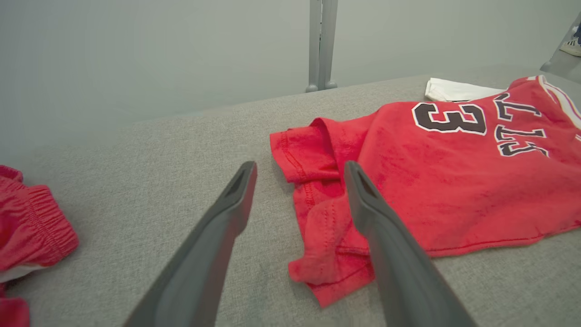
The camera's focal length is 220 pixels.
<question>Estimate, in the real 3D scene, the distance from the point at (289, 292) to the point at (262, 234). Measure in cm. A rough figure will do.</question>
<answer>5</answer>
<question>How much depth separates the point at (446, 295) from the point at (481, 112), in cm? A rough figure will do.</question>
<answer>19</answer>
<question>Estimate the distance from the camera to the point at (116, 68). Measure in cm. A rough figure will do.</question>
<answer>50</answer>
<question>So is the point at (489, 143) further from the camera than 48 centimeters, would you say? Reply YES or NO.</question>
<answer>NO</answer>
<question>Based on this photo, what's the distance between the point at (116, 68) and the point at (481, 112), in cm? A rough figure will do.</question>
<answer>68</answer>
<question>which one is more distant the point at (289, 292) or the point at (262, 234)</question>
<answer>point at (262, 234)</answer>
